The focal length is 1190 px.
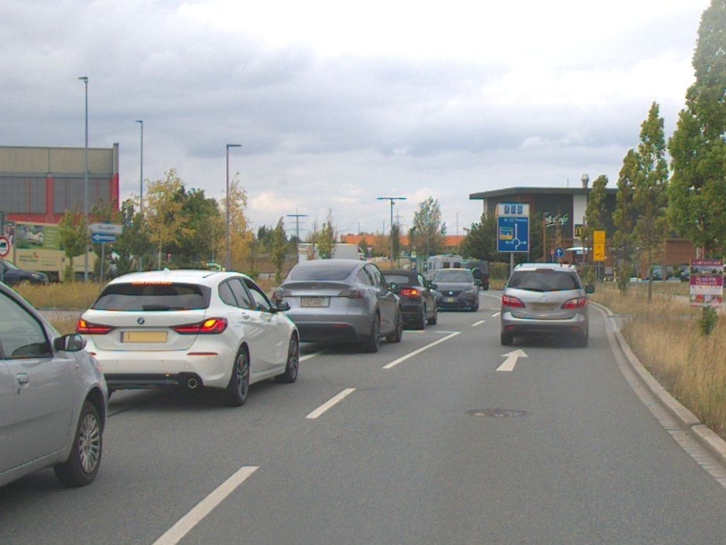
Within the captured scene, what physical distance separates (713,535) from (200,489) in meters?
3.53

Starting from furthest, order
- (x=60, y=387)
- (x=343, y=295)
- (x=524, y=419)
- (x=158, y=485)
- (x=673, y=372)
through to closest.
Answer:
(x=343, y=295)
(x=673, y=372)
(x=524, y=419)
(x=158, y=485)
(x=60, y=387)

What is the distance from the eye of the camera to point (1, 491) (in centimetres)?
712

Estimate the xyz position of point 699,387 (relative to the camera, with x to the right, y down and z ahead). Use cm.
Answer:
(361, 118, 1246)

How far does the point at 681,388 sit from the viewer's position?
14003 millimetres

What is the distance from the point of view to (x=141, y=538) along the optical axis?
689cm

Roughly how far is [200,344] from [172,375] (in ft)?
1.32

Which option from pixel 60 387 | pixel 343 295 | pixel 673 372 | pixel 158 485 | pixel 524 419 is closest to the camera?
pixel 60 387

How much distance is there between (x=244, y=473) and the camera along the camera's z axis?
8969 millimetres

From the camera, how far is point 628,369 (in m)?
18.2

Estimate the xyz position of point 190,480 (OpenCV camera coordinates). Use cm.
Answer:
(-124, 143, 875)

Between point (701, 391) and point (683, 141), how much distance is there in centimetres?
993

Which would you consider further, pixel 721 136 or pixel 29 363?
pixel 721 136

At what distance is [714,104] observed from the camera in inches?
830

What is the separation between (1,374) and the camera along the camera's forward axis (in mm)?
6980

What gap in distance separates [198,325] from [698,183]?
12.7 metres

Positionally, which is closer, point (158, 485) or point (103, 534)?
point (103, 534)

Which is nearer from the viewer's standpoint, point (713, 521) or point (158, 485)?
point (713, 521)

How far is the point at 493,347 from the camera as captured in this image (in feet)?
75.2

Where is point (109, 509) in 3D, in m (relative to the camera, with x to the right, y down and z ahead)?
(-1.59, 1.43, 7.72)

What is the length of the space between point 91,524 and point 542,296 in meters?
16.1

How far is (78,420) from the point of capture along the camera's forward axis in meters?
8.19

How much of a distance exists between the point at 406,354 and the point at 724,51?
7.88m
